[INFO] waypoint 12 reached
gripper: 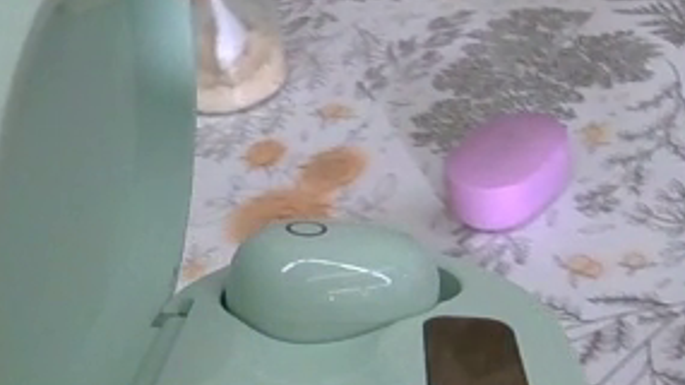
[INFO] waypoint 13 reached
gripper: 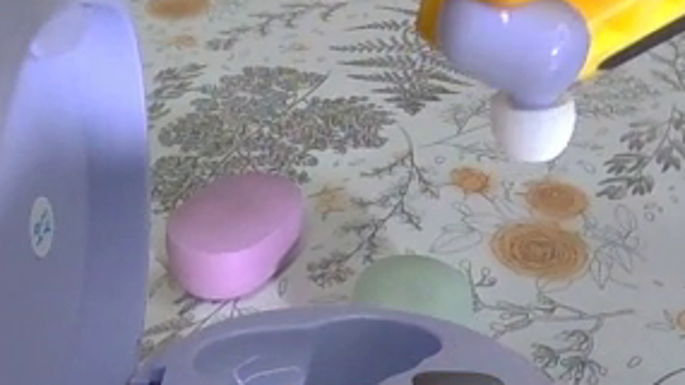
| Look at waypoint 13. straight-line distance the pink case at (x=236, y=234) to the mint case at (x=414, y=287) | 69mm |
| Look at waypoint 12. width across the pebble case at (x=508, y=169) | 50mm |
